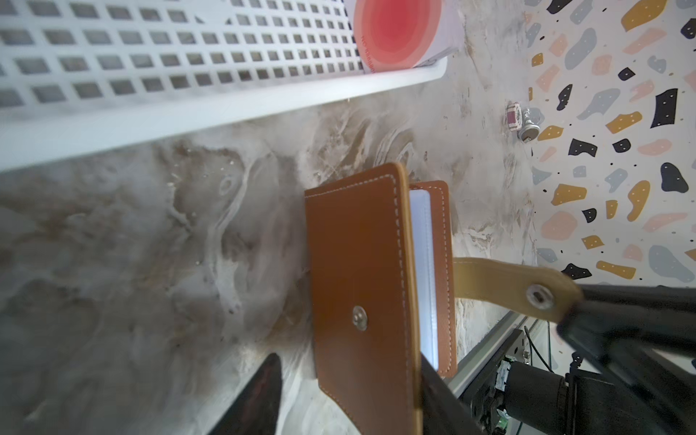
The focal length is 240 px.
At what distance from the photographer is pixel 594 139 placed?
1.524 feet

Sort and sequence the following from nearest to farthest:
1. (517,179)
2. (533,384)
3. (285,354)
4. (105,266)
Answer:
(105,266) → (285,354) → (533,384) → (517,179)

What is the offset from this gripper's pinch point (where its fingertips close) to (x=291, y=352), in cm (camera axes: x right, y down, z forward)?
(-2.8, 1.2, 3.9)

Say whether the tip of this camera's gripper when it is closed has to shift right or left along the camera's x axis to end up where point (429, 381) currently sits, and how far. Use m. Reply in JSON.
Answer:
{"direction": "right", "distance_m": 0.027}

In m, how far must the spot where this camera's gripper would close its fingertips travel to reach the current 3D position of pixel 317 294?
0.044

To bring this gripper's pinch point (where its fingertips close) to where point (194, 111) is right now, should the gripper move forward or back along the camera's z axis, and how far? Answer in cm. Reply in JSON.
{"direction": "back", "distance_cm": 2.5}

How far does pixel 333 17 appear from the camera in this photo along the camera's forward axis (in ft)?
0.495

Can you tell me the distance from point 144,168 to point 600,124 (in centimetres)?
68.4

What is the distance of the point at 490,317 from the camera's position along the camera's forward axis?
0.320 metres

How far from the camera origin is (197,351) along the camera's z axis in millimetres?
105

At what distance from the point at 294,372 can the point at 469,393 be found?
229 mm

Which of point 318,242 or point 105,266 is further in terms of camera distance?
point 318,242

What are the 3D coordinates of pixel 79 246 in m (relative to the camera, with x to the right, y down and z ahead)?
(-0.090, 0.006, 0.083)

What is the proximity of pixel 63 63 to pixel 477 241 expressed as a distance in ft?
1.120

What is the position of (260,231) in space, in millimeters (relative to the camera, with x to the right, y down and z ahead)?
(-43, 2, 123)

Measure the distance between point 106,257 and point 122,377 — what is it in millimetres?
41

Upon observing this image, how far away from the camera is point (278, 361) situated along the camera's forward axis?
0.306ft

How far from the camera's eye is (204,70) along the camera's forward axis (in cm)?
10.5

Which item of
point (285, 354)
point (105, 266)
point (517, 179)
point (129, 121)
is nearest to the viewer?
point (129, 121)

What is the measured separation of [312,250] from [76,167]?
0.094m

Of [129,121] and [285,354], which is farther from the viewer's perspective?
[285,354]

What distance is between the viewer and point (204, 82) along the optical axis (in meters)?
0.106

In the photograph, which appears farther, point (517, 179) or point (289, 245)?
point (517, 179)

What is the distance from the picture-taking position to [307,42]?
13.8 cm

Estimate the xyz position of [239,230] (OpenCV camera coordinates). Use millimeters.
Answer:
(-50, 1, 117)

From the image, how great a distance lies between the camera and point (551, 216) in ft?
1.708

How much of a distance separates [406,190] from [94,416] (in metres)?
0.129
